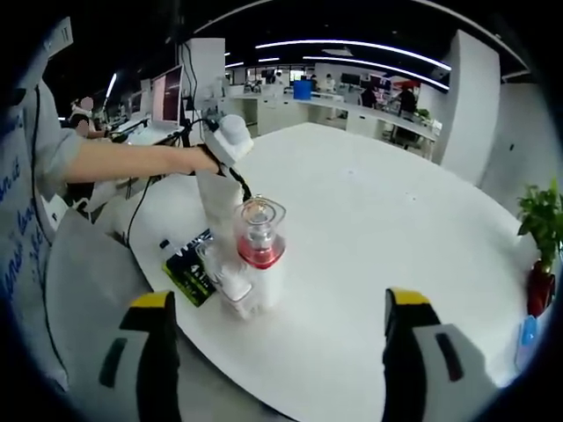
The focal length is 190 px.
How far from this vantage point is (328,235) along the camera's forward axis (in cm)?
34.5

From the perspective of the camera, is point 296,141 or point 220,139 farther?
point 296,141

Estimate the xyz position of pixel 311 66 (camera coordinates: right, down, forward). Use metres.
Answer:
(0.951, -4.341, 4.288)

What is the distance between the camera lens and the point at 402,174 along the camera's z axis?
579 mm

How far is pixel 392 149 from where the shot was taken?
2.681 ft

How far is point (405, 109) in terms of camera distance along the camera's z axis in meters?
2.612

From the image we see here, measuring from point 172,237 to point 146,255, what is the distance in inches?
2.75

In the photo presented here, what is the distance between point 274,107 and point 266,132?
46.6 centimetres

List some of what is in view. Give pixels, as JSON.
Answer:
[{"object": "small clear jar", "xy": [225, 283]}, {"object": "clear cap", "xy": [261, 246]}]

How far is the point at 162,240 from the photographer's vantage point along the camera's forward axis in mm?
321

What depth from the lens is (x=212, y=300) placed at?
9.30 inches

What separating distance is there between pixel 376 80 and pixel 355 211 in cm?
468.1

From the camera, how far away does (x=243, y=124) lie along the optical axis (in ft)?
0.909

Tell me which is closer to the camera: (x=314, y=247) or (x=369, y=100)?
(x=314, y=247)

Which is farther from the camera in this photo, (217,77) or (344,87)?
(344,87)

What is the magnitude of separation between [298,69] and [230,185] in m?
6.063

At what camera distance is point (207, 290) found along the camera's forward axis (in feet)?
0.808

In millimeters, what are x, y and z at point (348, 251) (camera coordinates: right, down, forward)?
(124, 75, 313)
